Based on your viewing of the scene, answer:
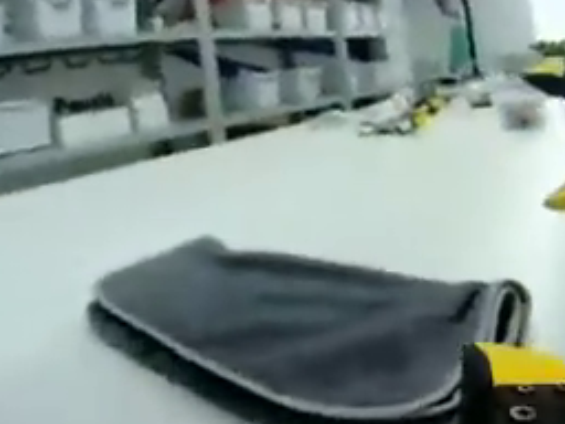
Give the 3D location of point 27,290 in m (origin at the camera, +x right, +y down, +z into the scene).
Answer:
(-0.281, 0.097, 0.468)

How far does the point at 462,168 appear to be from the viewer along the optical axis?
81.9 cm

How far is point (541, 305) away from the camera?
35.1 cm

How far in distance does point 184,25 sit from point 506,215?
2.764 meters

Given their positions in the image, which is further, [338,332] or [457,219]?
[457,219]

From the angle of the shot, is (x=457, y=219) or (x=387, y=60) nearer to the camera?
(x=457, y=219)

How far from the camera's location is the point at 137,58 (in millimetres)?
3013

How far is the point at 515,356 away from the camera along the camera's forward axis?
102 millimetres

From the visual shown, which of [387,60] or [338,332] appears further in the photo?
[387,60]

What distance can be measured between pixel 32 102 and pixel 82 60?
2.277 ft

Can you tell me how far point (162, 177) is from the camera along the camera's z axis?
41.13 inches

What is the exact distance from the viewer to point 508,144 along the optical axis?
96.6 cm

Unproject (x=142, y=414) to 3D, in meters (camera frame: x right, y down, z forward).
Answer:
(-0.085, 0.136, 0.279)

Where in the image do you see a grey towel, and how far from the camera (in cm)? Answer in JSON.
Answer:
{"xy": [318, 325], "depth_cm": 32.4}

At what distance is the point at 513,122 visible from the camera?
1.186 meters

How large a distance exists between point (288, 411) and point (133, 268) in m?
0.235

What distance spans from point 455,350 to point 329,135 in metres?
1.163

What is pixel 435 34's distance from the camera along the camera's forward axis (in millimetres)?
5396

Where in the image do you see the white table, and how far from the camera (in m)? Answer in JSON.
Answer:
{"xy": [23, 281], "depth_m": 0.487}
